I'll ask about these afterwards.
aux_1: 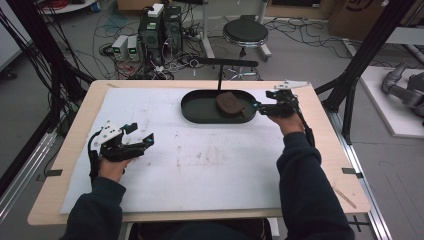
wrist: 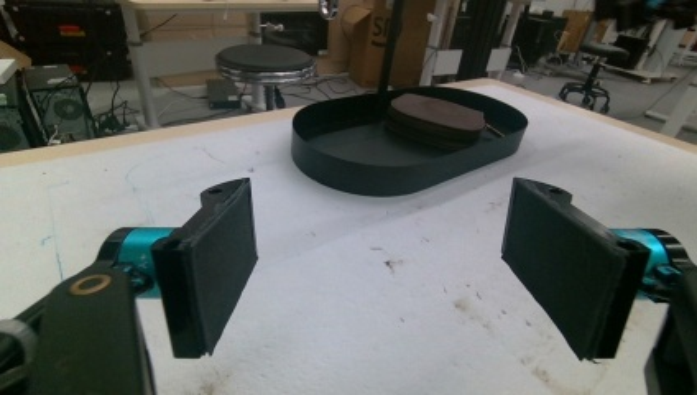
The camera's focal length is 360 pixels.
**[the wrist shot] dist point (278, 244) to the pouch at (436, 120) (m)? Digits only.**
0.230

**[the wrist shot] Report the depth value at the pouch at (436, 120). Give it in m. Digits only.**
0.384

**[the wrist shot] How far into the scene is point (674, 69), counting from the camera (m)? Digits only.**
4.189

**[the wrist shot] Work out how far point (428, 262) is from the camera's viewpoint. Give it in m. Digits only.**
0.243

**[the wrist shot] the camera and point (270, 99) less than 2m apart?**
yep

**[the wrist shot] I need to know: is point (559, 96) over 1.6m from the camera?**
yep

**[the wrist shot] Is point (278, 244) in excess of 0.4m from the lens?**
nope

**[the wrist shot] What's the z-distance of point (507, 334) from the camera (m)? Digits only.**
0.199

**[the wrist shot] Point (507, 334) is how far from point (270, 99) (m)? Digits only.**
1.099

